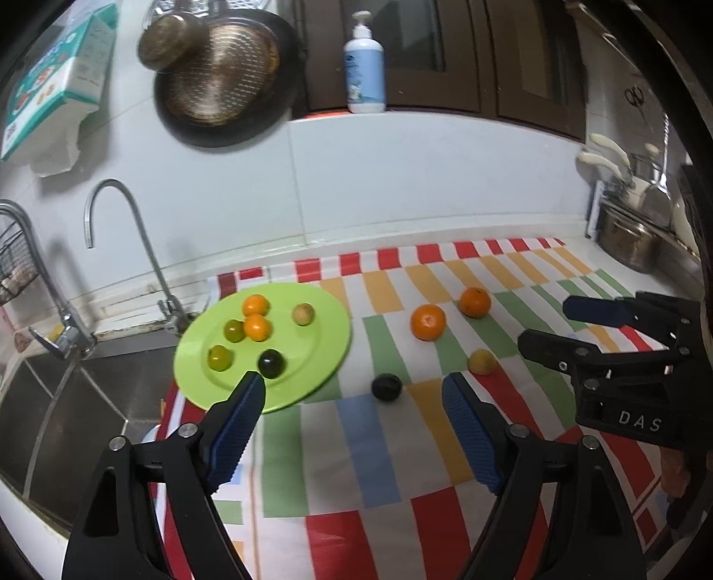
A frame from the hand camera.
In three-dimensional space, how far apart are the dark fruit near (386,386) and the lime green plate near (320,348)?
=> 9.1 cm.
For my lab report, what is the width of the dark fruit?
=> 2.8 cm.
